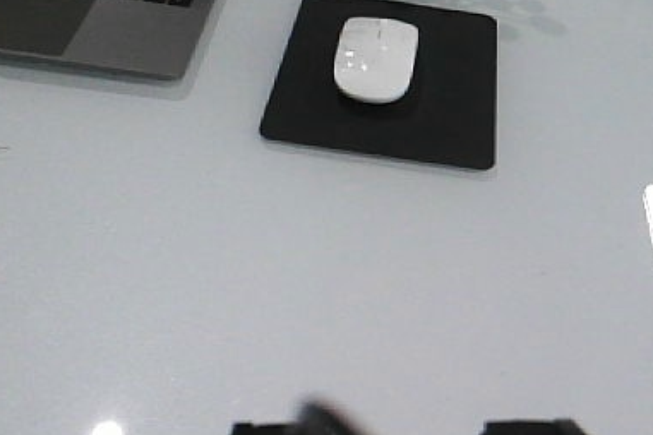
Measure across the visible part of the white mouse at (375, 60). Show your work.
Physical size: about 5.6 cm
Edge pixels: (336, 54), (413, 66)
Size in the image = sqrt((413 - 336)^2 + (66 - 54)^2) = 78 px
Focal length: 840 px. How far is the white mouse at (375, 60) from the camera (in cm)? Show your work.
Distance from the camera = focal length * physical size / size in the image = 840 * 5.6 / 78 = 60.3 cm
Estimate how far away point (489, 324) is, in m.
0.479
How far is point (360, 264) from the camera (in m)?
0.501
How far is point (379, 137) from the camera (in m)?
0.585
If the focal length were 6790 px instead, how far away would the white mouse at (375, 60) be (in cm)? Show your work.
Distance from the camera = focal length * physical size / size in the image = 6790 * 5.6 / 78 = 487.5 cm
